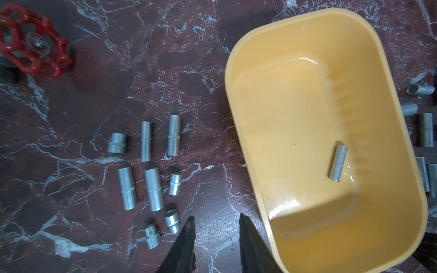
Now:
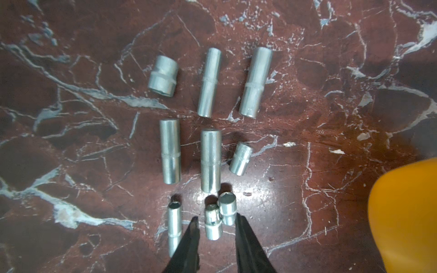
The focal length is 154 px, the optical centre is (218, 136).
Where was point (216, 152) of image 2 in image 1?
[156, 182]
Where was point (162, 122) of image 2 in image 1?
[119, 170]
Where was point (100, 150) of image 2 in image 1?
[84, 196]
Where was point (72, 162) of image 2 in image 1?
[66, 208]
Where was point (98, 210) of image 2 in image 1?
[85, 240]
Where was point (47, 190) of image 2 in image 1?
[50, 231]
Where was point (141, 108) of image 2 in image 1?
[107, 164]
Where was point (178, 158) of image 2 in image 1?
[132, 191]
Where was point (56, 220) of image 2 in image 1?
[56, 253]
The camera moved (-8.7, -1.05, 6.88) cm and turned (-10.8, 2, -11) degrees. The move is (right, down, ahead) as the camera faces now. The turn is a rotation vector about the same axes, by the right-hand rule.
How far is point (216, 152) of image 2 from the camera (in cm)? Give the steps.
In image 1: (156, 182)
Lens distortion: small
Corrected for the turn = (156, 182) rotated by (10.8, -2, 11) degrees = (147, 140)
Shift in x = 147 − 216 = -69 px
Pixels from centre = 147 − 218 = -71 px
Depth = (focal length × move right − pixels from centre × move ahead) ÷ shift = (154 × (-8.7) − (-71) × 6.88) ÷ (-69) = (-1339.8 − (-488.48)) ÷ (-69) = -851.32 ÷ (-69) = 12.3 cm
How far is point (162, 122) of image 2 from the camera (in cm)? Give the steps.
In image 1: (119, 170)
Lens distortion: small
Corrected for the turn = (119, 170) rotated by (10.8, -2, 11) degrees = (111, 121)
Shift in x = 111 − 162 = -51 px
Pixels from centre = 111 − 218 = -107 px
Depth = (focal length × move right − pixels from centre × move ahead) ÷ shift = (154 × (-8.7) − (-107) × 6.88) ÷ (-51) = (-1339.8 − (-736.16)) ÷ (-51) = -603.64 ÷ (-51) = 11.8 cm
